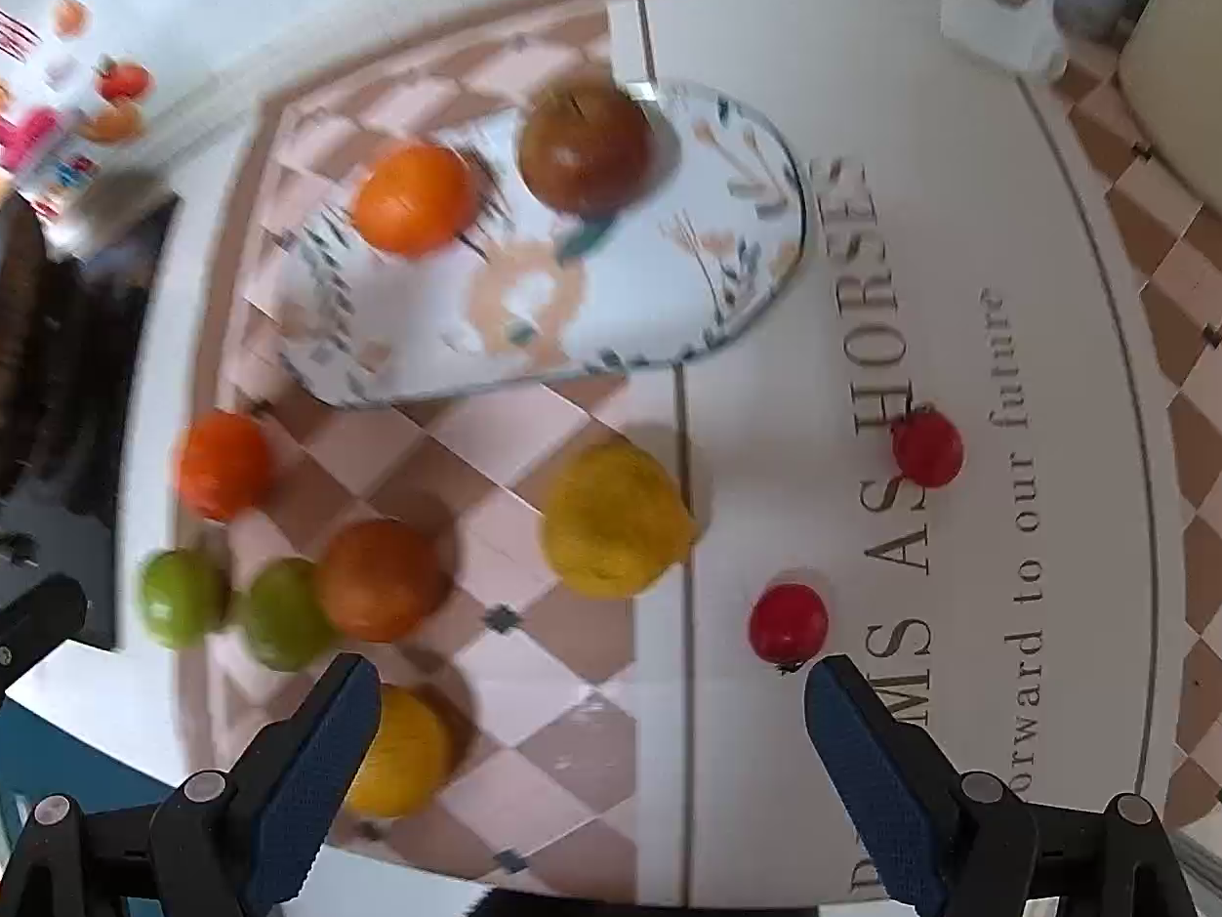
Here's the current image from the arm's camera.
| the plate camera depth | 27.6cm. |
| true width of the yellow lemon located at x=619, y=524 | 5.4cm. |
